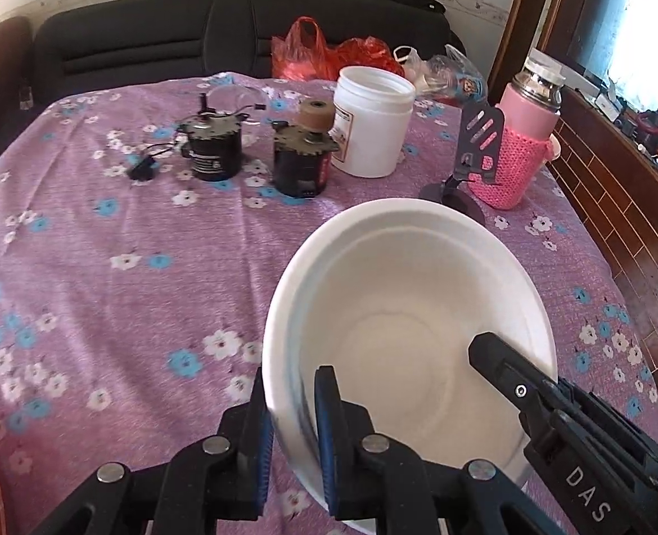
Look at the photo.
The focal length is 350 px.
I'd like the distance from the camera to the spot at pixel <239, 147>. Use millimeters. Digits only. 337
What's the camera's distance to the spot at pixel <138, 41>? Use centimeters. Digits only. 98.5
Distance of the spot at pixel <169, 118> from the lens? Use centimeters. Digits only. 41.4
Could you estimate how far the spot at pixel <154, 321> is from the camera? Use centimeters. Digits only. 23.3
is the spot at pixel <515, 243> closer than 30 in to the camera yes
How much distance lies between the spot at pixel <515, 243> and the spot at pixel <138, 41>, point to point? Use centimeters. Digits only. 142.5
